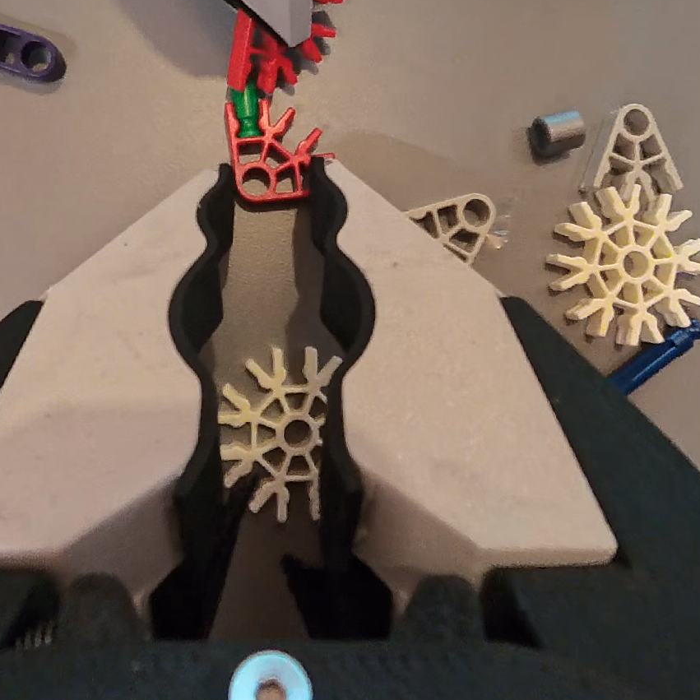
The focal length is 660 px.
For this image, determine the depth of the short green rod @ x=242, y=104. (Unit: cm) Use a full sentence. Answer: The short green rod @ x=242, y=104 sits 14.1cm from the camera.
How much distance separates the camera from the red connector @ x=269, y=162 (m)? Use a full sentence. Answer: In camera coordinates, the red connector @ x=269, y=162 has a depth of 0.148m.
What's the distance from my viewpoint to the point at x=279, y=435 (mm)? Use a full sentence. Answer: Along the camera's viewing axis, the point at x=279, y=435 is 150mm out.
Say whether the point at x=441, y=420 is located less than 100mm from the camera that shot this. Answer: Yes.
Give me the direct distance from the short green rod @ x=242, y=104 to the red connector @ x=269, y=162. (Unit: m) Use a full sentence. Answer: The 3D distance between the short green rod @ x=242, y=104 and the red connector @ x=269, y=162 comes to 0.015m.
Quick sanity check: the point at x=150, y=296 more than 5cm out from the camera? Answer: Yes.
